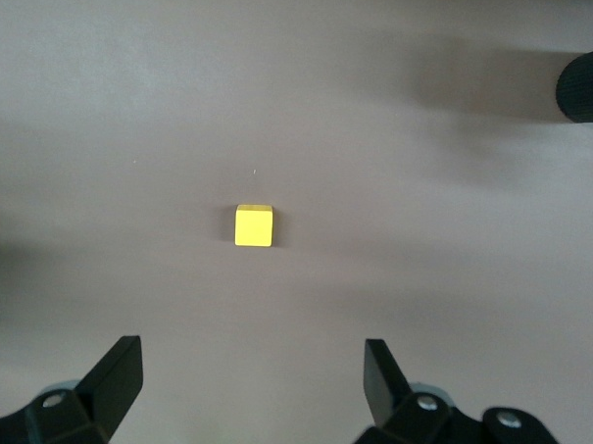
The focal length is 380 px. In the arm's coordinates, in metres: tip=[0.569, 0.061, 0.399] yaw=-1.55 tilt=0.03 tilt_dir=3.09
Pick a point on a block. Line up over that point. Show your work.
Block: pixel (254, 224)
Where the gripper would land: (271, 215)
Offset right in the picture ≈ -0.024 m
Offset up in the picture ≈ -0.011 m
Picture right, in the arm's axes = (cos(yaw), sin(yaw)) = (cos(-1.55), sin(-1.55)) = (0.021, -1.000)
Picture up, in the arm's axes = (-sin(yaw), cos(yaw)) = (1.000, 0.021)
Move = offset right × picture right + offset up × picture up = -0.024 × (0.021, -1.000) + (-0.011) × (1.000, 0.021) = (-0.012, 0.024) m
New position = tip + move = (0.569, 0.061) + (-0.012, 0.024) = (0.557, 0.085) m
Length of the move = √((-0.012)² + 0.024²) = 0.027 m
Lined up to begin with (within 0.02 m)? 0.027 ≥ 0.02, so no
